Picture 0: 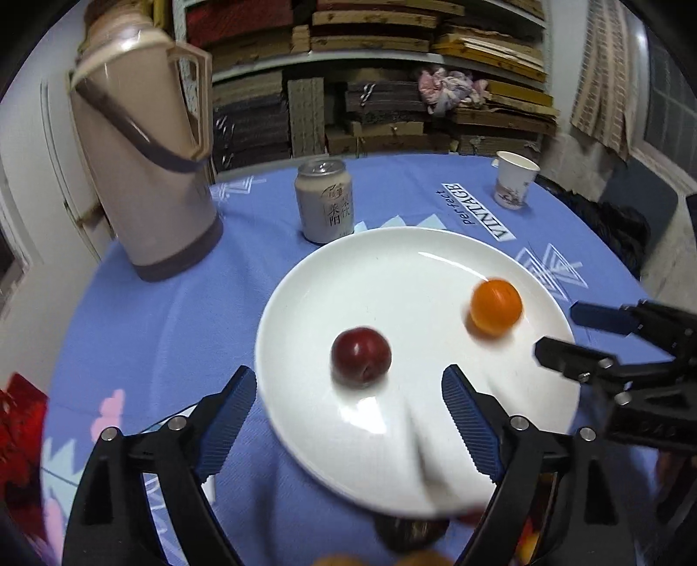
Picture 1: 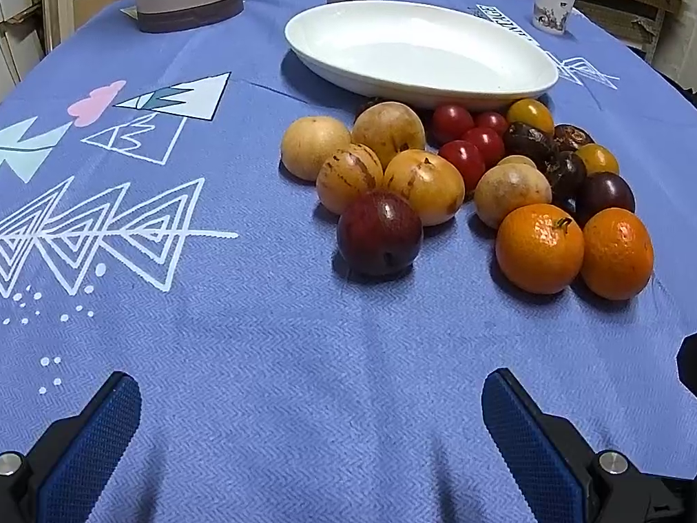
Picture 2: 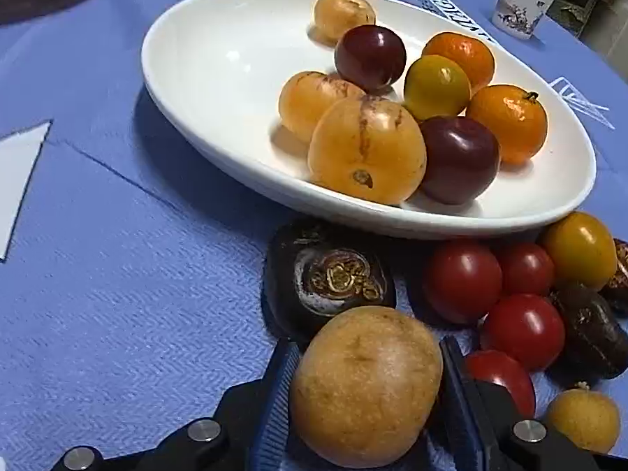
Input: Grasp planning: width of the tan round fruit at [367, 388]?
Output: 0.035 m
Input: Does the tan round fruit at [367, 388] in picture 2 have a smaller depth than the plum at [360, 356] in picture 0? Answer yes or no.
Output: yes
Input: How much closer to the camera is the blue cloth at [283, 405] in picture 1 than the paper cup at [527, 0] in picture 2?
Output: 0.258 m
